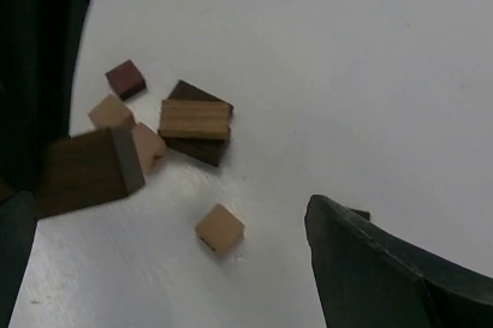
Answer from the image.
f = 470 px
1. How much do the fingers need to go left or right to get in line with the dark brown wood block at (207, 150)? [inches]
right 0.9
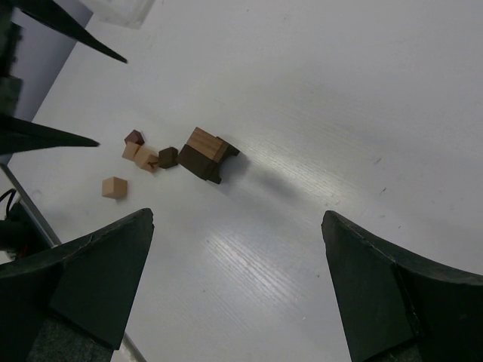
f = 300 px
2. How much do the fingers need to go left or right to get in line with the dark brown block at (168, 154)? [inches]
left 5.0
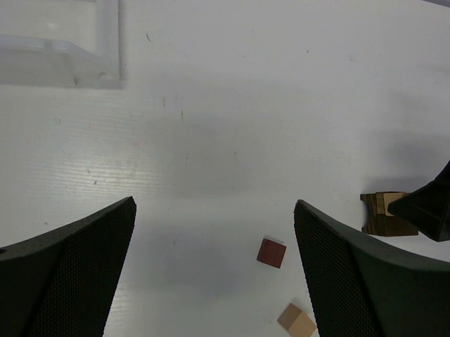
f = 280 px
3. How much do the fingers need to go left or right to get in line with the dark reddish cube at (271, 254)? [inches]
right 2.6
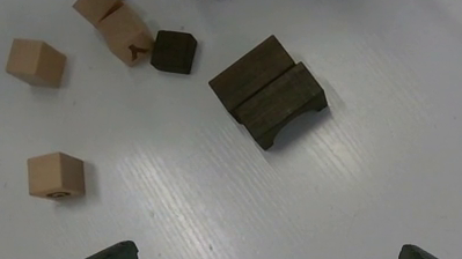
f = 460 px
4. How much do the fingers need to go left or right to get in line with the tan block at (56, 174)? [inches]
left 6.7
